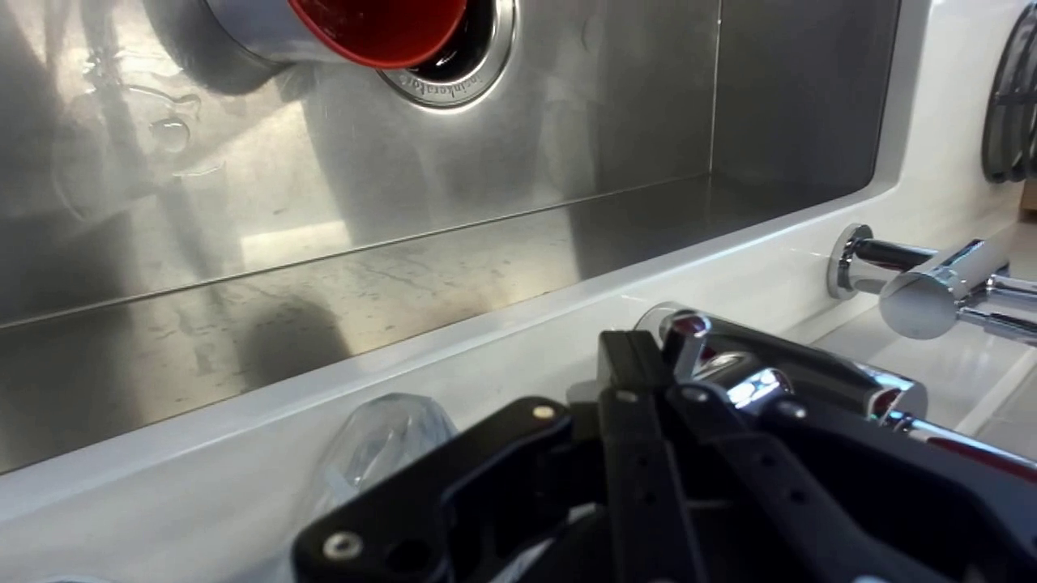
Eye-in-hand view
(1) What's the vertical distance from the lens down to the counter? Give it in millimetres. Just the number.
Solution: 172
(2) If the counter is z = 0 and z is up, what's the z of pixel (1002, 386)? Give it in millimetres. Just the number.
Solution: 98
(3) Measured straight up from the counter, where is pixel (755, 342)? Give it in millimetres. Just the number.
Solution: 53
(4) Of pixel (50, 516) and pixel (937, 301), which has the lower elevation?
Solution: pixel (50, 516)
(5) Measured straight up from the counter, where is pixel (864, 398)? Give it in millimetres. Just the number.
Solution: 97
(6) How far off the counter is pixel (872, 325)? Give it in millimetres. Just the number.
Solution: 17
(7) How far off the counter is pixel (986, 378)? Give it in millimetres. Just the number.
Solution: 90
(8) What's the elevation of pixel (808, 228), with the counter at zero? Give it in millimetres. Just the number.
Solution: 0
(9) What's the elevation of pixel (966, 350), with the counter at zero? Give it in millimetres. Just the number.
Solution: 71
